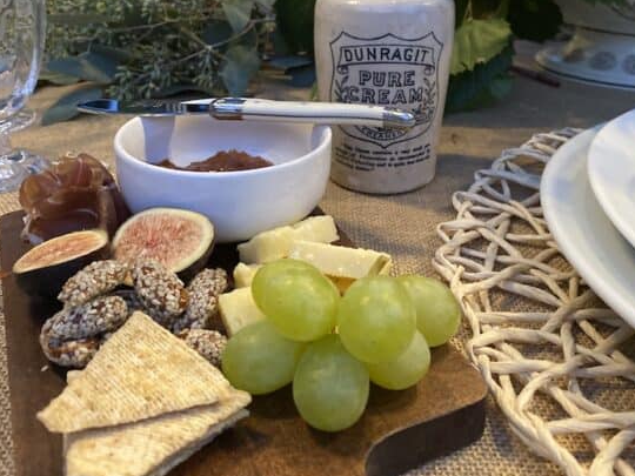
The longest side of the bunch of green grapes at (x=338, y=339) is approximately 0.08 m.
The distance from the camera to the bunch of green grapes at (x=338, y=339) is 0.35 m.
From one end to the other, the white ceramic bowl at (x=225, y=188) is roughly 0.09 m.
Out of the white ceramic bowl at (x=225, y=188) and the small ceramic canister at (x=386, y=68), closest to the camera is the white ceramic bowl.
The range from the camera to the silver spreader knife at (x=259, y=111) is 0.48 m.
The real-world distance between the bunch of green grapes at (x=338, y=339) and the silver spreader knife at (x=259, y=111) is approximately 0.15 m.
